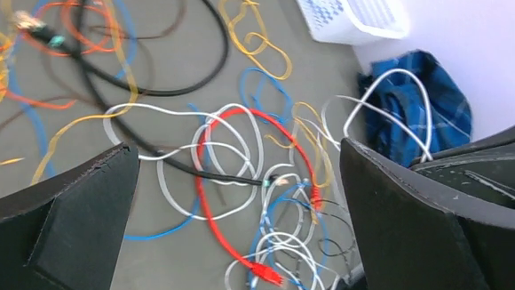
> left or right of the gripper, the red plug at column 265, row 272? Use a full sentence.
Horizontally, the red plug at column 265, row 272 is offset from the gripper to the right.
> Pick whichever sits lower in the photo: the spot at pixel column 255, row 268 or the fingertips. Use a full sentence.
The spot at pixel column 255, row 268 is lower in the photo.
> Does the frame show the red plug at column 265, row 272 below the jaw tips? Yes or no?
Yes.
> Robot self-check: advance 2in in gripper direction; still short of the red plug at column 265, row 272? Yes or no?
No
